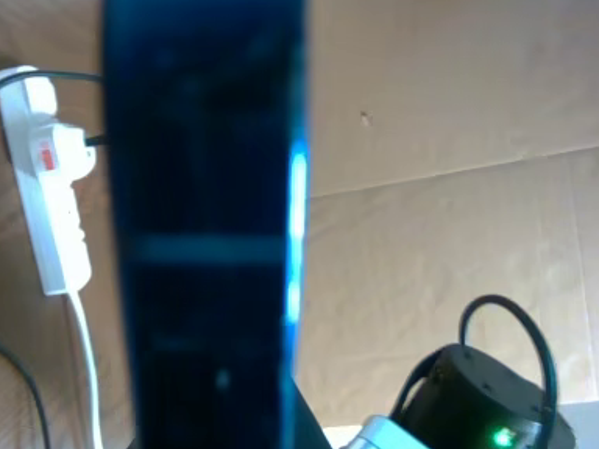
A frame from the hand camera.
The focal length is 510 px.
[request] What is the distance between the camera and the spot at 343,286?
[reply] 0.884 m.
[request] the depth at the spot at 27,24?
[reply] 0.477 m.
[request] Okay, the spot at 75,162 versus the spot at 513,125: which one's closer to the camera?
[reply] The spot at 75,162.
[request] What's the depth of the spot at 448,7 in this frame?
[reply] 0.803 m.
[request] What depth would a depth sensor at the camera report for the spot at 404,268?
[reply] 0.874 m.
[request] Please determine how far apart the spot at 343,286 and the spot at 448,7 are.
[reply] 0.475 m.
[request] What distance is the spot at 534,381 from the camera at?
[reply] 0.882 m.
